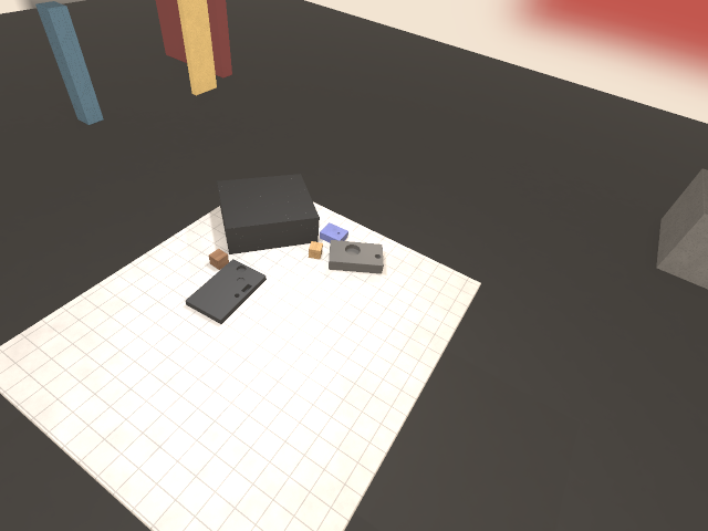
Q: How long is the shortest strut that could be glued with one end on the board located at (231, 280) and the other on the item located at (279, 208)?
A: 3 centimetres
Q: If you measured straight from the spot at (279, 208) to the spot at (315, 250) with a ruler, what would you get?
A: 16 centimetres
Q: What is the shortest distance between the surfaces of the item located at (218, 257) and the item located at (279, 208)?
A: 2 centimetres
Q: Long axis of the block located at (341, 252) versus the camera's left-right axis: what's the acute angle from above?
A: 0 deg
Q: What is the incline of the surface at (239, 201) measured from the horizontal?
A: 0 deg
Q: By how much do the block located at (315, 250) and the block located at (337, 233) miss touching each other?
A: 4 centimetres
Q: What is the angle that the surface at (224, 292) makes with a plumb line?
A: 90 deg
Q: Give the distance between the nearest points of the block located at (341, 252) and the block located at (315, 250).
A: 2 centimetres
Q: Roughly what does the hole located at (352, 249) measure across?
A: 4 centimetres
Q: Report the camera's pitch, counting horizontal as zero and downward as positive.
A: 45 deg
